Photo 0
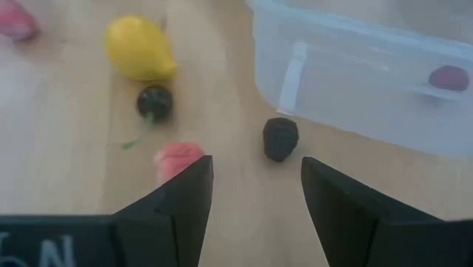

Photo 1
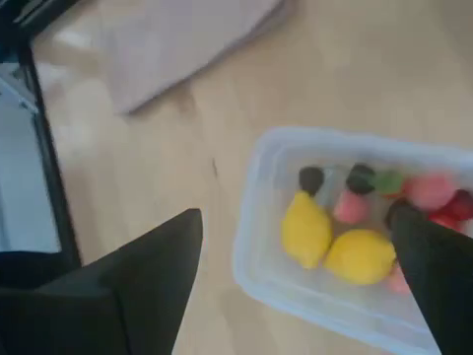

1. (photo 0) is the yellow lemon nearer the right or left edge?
left
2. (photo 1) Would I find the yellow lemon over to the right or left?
right
